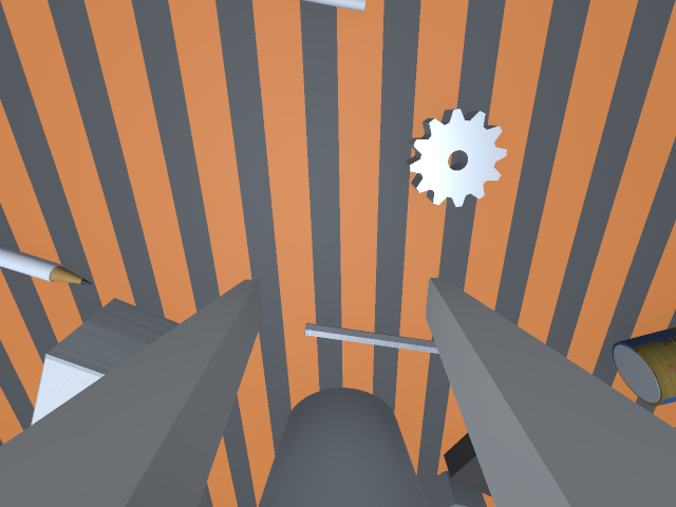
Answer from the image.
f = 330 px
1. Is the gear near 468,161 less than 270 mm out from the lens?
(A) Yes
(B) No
(A) Yes
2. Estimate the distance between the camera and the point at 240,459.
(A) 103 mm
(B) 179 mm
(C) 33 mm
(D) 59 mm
(B) 179 mm
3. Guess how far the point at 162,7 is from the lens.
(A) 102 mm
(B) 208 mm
(A) 102 mm
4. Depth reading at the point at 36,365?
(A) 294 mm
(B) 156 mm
(B) 156 mm
